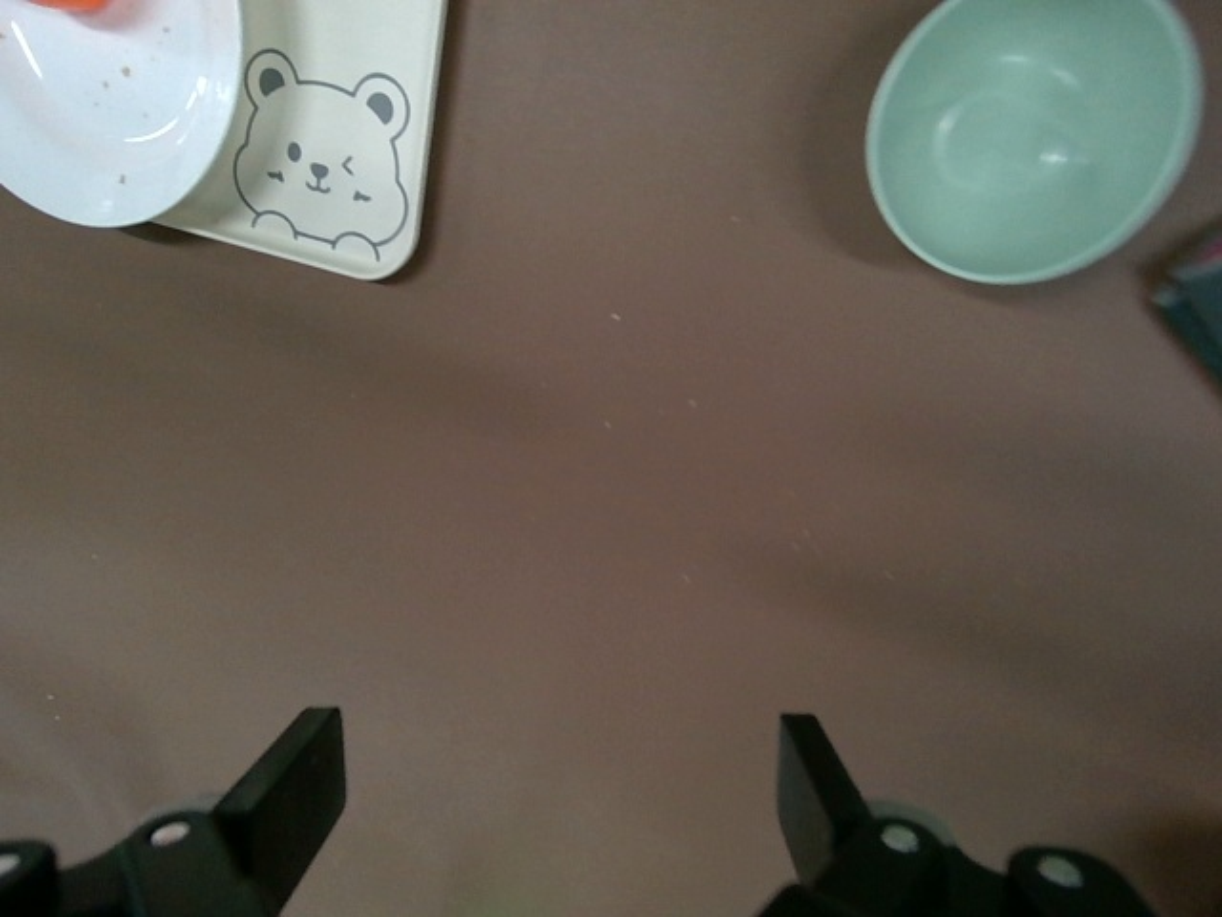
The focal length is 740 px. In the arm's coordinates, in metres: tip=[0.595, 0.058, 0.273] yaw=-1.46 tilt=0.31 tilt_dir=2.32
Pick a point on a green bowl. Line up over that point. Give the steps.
Green bowl: at (1033, 128)
Spot straight below the gripper: (713, 424)
Offset right in the image ~ 0.144 m
Offset up in the image ~ 0.150 m
Image right, in the arm's axes = (cos(yaw), sin(yaw)) = (cos(-1.46), sin(-1.46)) = (0.111, -0.994)
Image up, in the arm's axes = (-sin(yaw), cos(yaw)) = (0.994, 0.111)
Move = offset right * image right + offset up * image up = 0.144 * (0.111, -0.994) + 0.150 * (0.994, 0.111) = (0.165, -0.126) m
New position = tip + move = (0.595, 0.058) + (0.165, -0.126) = (0.760, -0.068) m
Distance to move = sqrt(0.165**2 + (-0.126)**2) = 0.208 m
Lined up already (within 0.02 m)? 0.208 >= 0.02, so no
